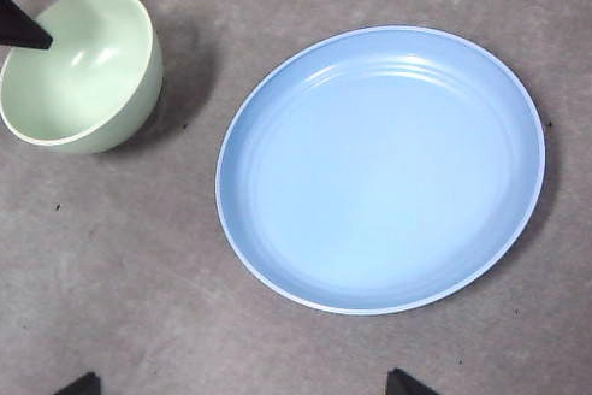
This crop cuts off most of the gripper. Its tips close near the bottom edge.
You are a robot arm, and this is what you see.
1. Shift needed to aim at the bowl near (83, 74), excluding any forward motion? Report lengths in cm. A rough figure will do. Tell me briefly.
Roughly 13 cm to the left and 5 cm up.
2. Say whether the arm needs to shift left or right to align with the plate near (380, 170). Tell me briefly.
Going by the photo, right.
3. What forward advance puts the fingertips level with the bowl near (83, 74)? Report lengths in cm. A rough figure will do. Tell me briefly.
Around 38 cm forward.
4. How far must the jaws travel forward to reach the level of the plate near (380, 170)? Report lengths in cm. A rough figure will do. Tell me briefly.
Estimated 25 cm.
